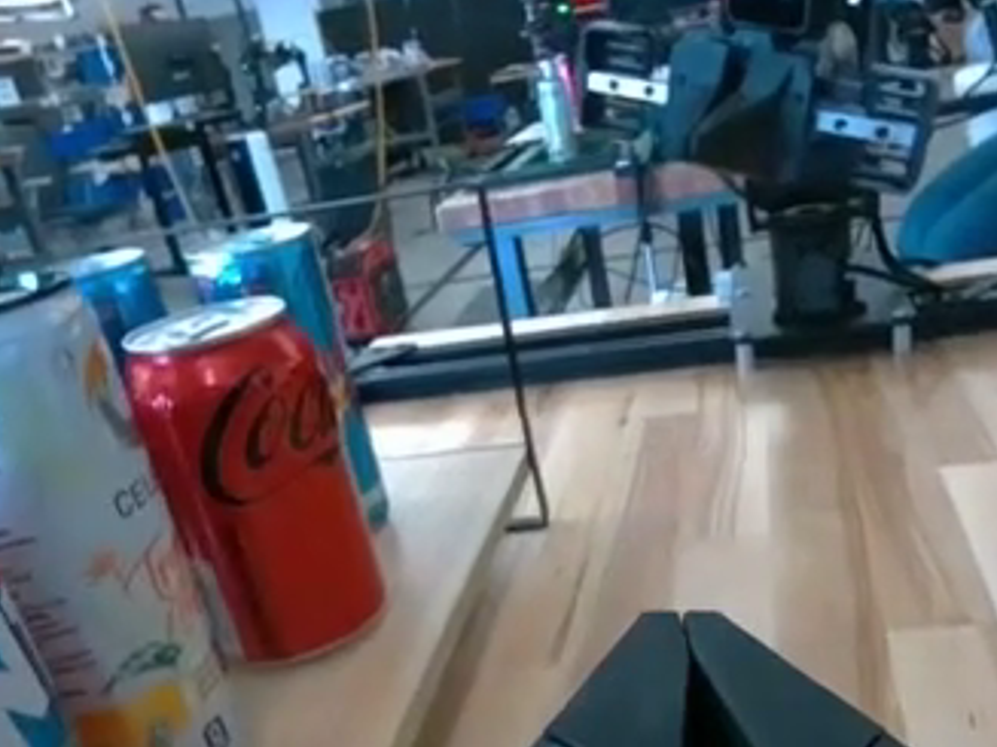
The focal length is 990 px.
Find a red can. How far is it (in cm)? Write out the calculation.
Pixel: (227, 373)
Edges: (200, 310), (314, 651)
Size in the image = √((314 - 200)² + (651 - 310)²) = 360 px
Physical size ≈ 12.4 cm
Depth = focal length × physical size / size in the image = 990 × 12.4 / 360 = 34.1 cm
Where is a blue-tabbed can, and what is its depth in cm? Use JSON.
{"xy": [111, 275], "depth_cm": 40.5}
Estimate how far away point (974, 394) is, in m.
0.59
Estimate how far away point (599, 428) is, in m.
0.64
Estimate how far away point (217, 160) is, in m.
4.03
